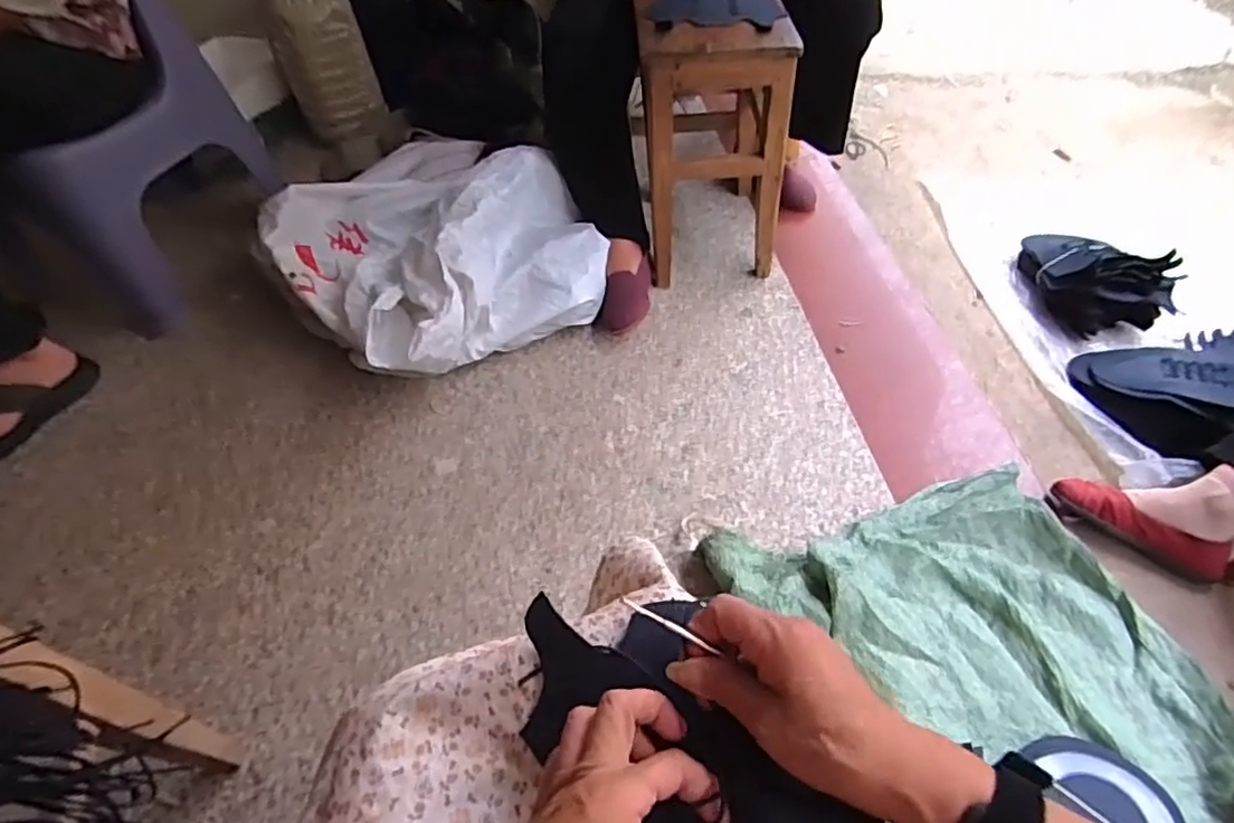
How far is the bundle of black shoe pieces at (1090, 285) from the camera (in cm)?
119.8
